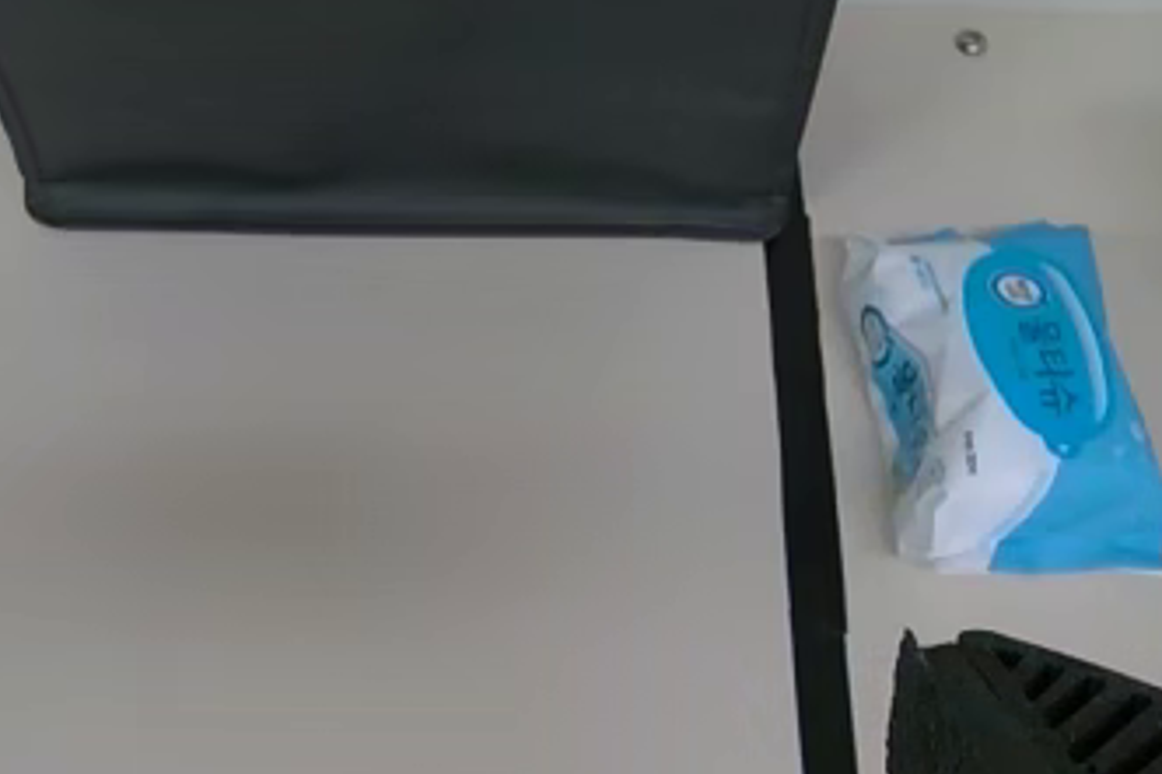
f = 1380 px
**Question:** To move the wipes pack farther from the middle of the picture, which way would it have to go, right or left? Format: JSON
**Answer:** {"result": "right"}

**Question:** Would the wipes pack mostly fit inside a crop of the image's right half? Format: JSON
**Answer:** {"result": "yes"}

